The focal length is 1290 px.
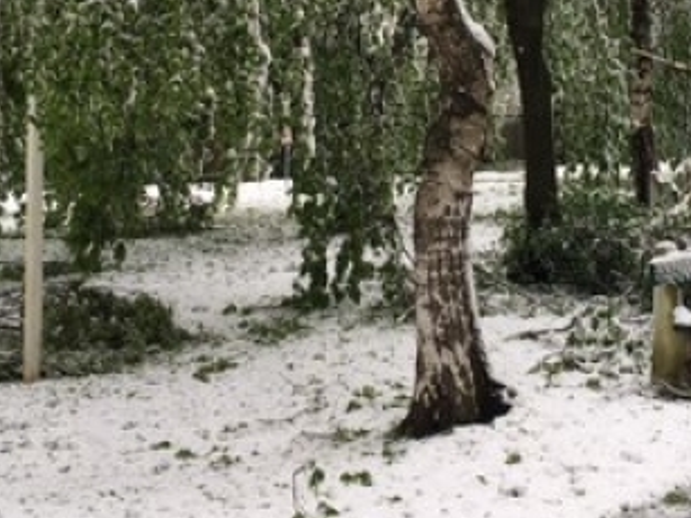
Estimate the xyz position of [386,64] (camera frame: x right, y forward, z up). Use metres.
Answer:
(0.28, 8.82, 1.34)

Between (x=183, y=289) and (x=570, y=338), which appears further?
(x=183, y=289)

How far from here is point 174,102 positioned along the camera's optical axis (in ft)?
18.0

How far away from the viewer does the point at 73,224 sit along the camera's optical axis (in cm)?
1061

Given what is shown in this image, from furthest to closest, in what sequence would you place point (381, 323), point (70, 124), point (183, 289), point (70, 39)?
point (183, 289) → point (381, 323) → point (70, 124) → point (70, 39)

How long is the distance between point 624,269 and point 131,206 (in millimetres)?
4105

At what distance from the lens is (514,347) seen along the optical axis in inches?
339

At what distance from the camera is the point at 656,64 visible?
13.6 meters

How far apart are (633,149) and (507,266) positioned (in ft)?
14.6

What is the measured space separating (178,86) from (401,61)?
4.74 metres

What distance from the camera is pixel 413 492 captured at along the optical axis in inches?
223

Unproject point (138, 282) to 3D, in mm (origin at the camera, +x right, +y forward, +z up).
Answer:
(-2017, 12939, -224)

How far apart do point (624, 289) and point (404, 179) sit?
2201mm

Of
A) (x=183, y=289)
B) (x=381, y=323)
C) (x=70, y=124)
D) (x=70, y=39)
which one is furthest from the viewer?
(x=183, y=289)

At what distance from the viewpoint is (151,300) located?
10.1 metres

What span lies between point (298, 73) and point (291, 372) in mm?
2987

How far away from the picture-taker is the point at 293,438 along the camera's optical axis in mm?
6771

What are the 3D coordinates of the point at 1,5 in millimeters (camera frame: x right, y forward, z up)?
(-2154, 8277, 1598)

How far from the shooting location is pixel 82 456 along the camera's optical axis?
6.67 meters

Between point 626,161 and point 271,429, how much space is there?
18.3 ft

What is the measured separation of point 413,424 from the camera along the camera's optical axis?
652cm

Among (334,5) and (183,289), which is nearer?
(334,5)

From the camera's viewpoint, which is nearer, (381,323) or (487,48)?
(487,48)
